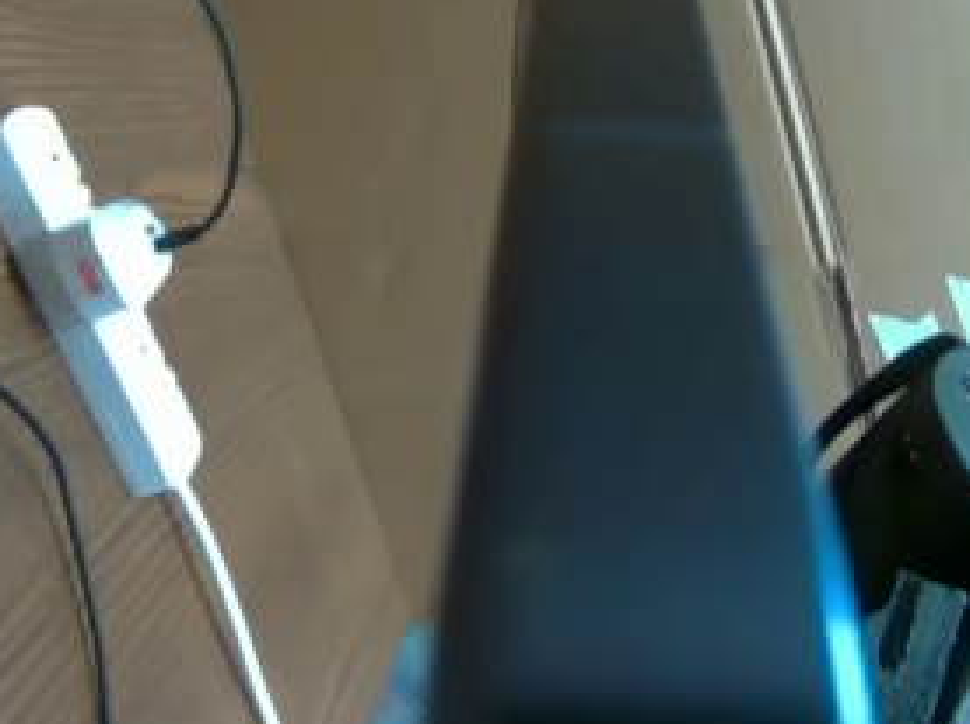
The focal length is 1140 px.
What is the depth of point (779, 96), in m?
0.894
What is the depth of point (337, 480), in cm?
92.9
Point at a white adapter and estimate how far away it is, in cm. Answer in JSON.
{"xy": [92, 264], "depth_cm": 53.8}
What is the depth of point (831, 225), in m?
0.915
